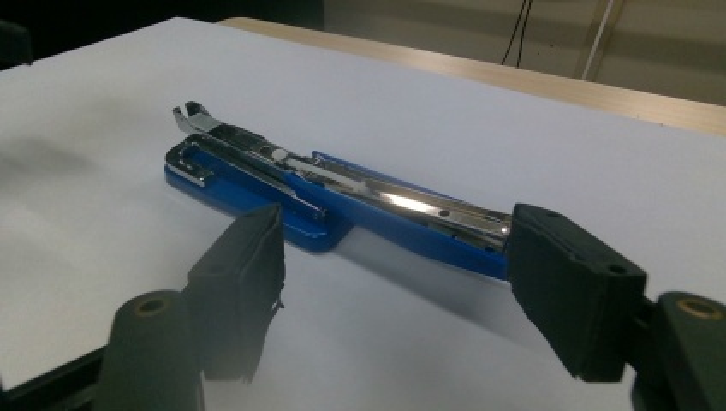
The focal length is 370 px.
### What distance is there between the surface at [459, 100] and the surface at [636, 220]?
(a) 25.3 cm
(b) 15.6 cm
b

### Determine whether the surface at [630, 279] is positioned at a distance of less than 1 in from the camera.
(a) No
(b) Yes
a

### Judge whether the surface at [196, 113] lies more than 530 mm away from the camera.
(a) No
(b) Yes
a

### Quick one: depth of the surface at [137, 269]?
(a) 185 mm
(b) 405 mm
a

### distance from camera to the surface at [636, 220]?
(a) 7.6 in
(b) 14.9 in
a

